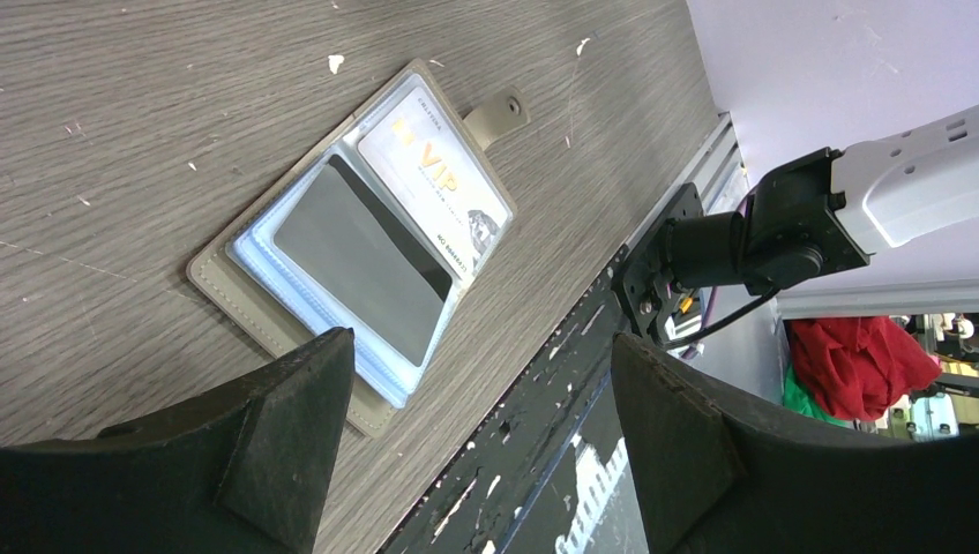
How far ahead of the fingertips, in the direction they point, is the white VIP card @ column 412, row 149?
~11.8 centimeters
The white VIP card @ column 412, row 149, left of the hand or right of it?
Left
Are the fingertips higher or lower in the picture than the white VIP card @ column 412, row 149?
Lower
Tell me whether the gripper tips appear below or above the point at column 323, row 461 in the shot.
Above
